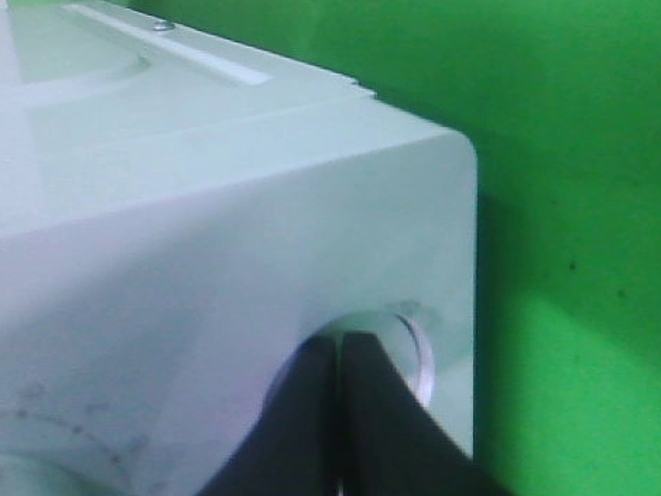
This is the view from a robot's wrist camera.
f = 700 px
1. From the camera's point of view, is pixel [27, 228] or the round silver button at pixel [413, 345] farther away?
That would be the round silver button at pixel [413, 345].
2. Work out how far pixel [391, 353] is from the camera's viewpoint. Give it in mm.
123 mm.
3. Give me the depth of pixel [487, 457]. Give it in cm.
It's 16.3 cm away.
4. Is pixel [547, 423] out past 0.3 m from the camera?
no
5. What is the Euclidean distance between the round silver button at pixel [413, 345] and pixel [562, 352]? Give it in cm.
Roughly 3.1 cm.
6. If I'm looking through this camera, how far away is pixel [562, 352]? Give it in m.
About 0.136 m.
